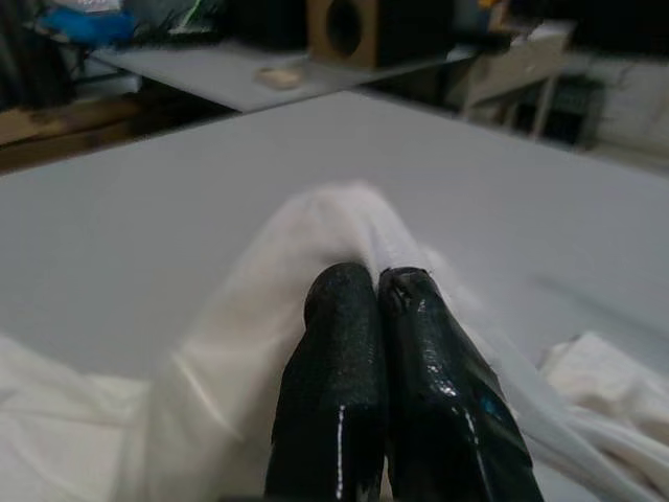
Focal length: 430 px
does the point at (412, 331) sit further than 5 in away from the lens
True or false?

false

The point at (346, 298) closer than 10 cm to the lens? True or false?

true

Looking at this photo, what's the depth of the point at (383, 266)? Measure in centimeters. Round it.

Depth: 10 cm.

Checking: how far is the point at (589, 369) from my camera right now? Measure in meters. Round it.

The point at (589, 369) sits about 0.26 m away.

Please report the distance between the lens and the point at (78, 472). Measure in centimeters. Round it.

It's roughly 20 cm from the lens.

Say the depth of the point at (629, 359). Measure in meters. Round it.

0.27 m from the camera.

